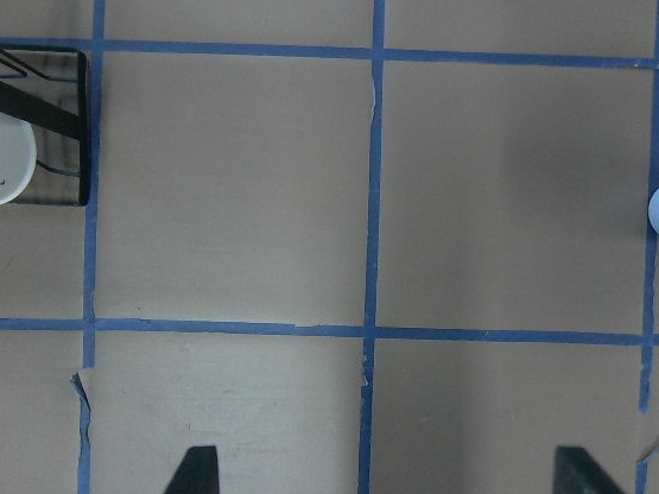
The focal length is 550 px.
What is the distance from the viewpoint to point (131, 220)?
0.479 meters

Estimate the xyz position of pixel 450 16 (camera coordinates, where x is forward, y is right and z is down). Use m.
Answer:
(0.477, 0.104, -0.198)

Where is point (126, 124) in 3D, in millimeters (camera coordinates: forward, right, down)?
(480, -174, -106)

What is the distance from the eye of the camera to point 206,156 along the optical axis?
47.8 centimetres

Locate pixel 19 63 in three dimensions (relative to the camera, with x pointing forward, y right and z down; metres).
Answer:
(0.463, -0.256, -0.152)

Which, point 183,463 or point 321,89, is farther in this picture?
point 321,89

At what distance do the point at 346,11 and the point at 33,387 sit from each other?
16.61 inches

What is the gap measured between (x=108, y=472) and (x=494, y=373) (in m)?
0.346

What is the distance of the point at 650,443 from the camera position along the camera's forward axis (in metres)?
0.470

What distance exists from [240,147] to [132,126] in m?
0.095

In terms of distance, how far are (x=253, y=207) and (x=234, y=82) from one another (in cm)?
10.8

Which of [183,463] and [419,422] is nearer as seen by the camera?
[183,463]

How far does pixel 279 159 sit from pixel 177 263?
0.411 ft

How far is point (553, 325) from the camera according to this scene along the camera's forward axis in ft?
1.550

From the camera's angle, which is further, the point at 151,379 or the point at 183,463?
the point at 151,379

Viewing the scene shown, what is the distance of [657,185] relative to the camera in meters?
0.473

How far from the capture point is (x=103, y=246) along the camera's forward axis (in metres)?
0.479

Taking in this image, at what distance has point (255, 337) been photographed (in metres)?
0.476

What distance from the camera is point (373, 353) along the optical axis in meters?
0.474

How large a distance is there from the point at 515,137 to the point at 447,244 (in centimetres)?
10.9

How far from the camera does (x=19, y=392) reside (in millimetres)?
477
